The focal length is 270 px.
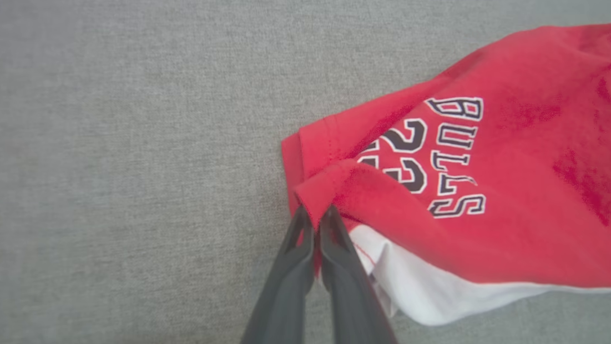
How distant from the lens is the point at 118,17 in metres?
0.146

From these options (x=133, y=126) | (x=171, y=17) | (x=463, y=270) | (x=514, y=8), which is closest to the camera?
(x=463, y=270)

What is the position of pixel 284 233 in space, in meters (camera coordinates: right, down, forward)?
(-0.010, 0.028, 0.124)

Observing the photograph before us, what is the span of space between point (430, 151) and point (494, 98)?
0.043 m

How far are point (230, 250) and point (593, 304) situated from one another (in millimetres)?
218

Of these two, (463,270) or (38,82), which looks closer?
(463,270)

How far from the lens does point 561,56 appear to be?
13.0cm

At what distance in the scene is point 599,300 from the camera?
14.5 cm

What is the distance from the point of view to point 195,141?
130mm

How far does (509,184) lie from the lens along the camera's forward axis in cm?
13.8

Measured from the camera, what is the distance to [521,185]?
138mm

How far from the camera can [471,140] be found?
0.421ft

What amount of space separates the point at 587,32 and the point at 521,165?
9.4 cm

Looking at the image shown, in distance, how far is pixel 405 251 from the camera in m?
0.103

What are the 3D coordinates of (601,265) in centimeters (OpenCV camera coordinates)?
(16.2, 5.1, 12.8)

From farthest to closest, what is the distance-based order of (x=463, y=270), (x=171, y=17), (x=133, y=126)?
(x=171, y=17) → (x=133, y=126) → (x=463, y=270)

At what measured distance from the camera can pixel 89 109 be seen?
0.128 m

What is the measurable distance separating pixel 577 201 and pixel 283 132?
17.0 centimetres

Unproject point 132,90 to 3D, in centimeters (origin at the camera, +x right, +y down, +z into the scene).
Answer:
(-8.1, -3.8, 13.3)

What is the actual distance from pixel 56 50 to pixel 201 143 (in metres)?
0.084

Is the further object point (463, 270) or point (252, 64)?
point (252, 64)

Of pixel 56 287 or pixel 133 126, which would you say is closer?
pixel 56 287

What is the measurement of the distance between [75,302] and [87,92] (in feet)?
0.301
